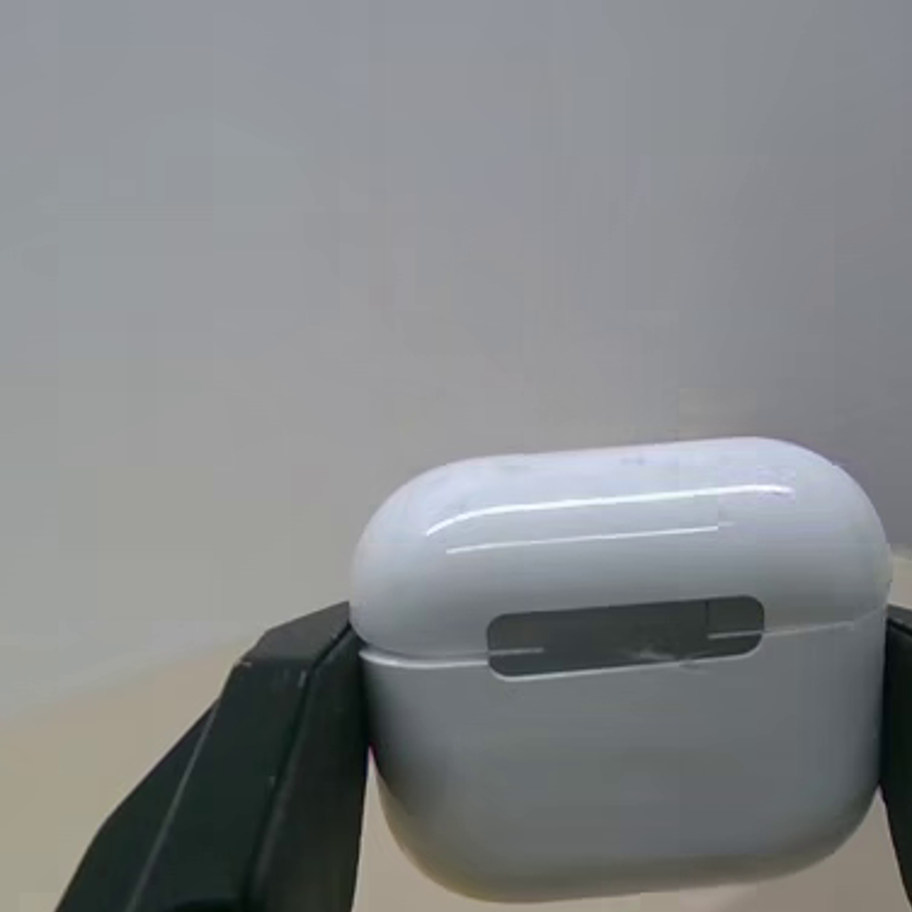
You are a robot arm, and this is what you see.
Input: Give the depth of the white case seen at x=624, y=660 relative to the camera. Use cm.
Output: 8.4 centimetres
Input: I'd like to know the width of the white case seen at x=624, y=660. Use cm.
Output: 4.6 centimetres
